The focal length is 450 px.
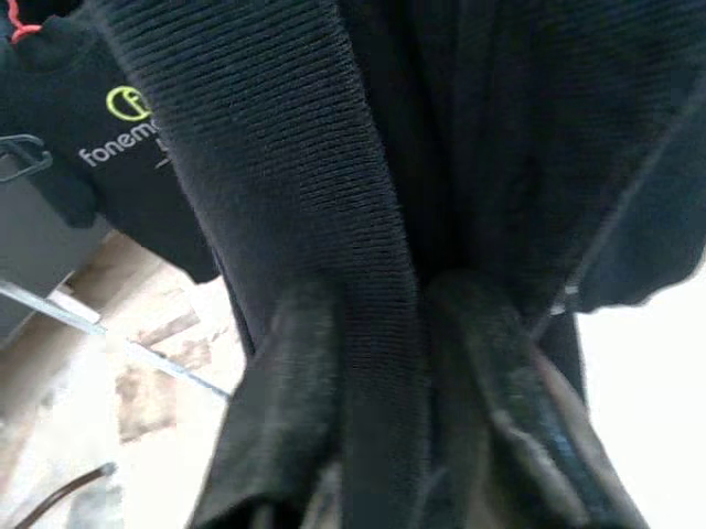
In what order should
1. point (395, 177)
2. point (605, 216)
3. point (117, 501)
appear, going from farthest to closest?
1. point (117, 501)
2. point (395, 177)
3. point (605, 216)

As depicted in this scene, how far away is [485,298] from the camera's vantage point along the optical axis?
3.15 inches

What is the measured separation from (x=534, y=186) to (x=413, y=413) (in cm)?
5.8

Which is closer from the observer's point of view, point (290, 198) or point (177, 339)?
point (290, 198)

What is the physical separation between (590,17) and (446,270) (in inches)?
2.10

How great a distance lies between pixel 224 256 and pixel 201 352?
1112 mm

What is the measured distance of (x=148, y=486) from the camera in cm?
97.5

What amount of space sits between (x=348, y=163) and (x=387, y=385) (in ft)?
0.170

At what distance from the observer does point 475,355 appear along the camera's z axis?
2.57 inches

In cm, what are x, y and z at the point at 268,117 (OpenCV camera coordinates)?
(-1.6, -2.7, 8.1)

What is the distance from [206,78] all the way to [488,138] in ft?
0.173

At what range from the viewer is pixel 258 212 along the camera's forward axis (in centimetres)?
9.4

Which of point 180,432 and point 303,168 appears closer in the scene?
point 303,168

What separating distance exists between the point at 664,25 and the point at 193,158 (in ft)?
0.266

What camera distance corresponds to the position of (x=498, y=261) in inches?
3.70

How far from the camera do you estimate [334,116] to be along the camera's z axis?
80 millimetres

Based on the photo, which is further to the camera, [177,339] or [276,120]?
[177,339]

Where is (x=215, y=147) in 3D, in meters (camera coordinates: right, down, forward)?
(-0.028, -0.023, 0.088)

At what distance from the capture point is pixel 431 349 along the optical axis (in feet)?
0.309

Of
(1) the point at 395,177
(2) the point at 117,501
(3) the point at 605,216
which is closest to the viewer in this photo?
(3) the point at 605,216

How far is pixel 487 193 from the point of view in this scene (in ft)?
0.296

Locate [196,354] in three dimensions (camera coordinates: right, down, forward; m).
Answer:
(-0.409, 0.230, 1.136)

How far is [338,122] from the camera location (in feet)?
0.264
